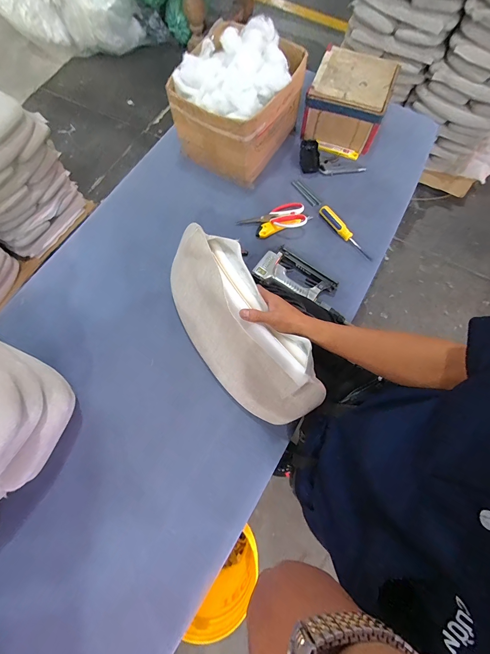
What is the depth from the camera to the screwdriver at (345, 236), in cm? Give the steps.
Edge pixels: (320, 206), (371, 260)
Real span parallel to the image plane ≈ 19.9 cm
Span in the image = √((371 − 320)² + (260 − 206)²) = 74 px
Focal length ≈ 290 px
Depth = focal length × real span ÷ span in the image = 290 × 19.9 ÷ 74 = 78.0 cm
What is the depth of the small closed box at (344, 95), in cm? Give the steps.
Edge pixels: (360, 53), (329, 152)
Real span parallel to the image plane ≈ 31.1 cm
Span in the image = √((360 − 329)² + (152 − 53)²) = 104 px
Depth = focal length × real span ÷ span in the image = 290 × 31.1 ÷ 104 = 86.7 cm
